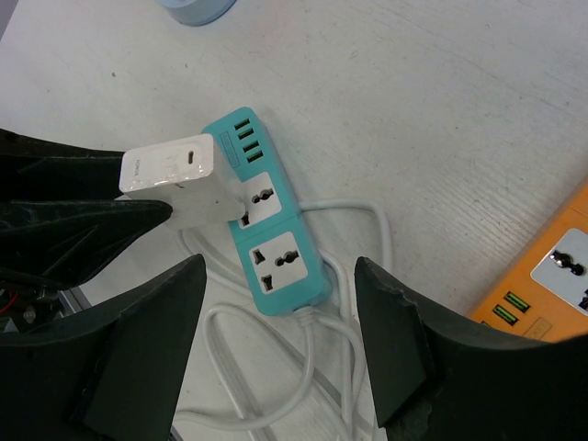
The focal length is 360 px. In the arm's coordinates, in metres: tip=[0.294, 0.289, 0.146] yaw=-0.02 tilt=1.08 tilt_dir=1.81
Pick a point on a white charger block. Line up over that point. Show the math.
White charger block: at (186, 174)
Where the gripper would land: (361, 269)
Gap right in the picture ≈ -0.061 m
Gap up in the picture ≈ 0.049 m
Picture right, in the arm's axes = (cos(yaw), sin(yaw)) = (cos(-0.02), sin(-0.02)) = (1.000, -0.020)
Picture up, in the arm's axes = (-sin(yaw), cos(yaw)) = (0.020, 1.000)
Move = gap right · picture right + gap up · picture up = -0.061 · (1.000, -0.020) + 0.049 · (0.020, 1.000) = (-0.060, 0.050) m
Goal = tip + move = (0.294, 0.289) + (-0.060, 0.050) = (0.234, 0.339) m
Distance to move = √((-0.060)² + 0.050²) = 0.078 m
Already lined up (within 0.02 m)? 0.078 ≥ 0.02, so no
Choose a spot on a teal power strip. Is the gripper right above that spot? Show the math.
Teal power strip: at (282, 264)
Where the gripper would land: (361, 269)
Gap right in the picture ≈ -0.044 m
Gap up in the picture ≈ 0.003 m
Picture right, in the arm's axes = (cos(yaw), sin(yaw)) = (cos(-0.02), sin(-0.02)) = (1.000, -0.020)
Picture up, in the arm's axes = (-sin(yaw), cos(yaw)) = (0.020, 1.000)
Move = gap right · picture right + gap up · picture up = -0.044 · (1.000, -0.020) + 0.003 · (0.020, 1.000) = (-0.044, 0.004) m
Goal = tip + move = (0.294, 0.289) + (-0.044, 0.004) = (0.250, 0.293) m
Distance to move = √((-0.044)² + 0.004²) = 0.044 m
Lined up (within 0.02 m)? 0.044 ≥ 0.02, so no
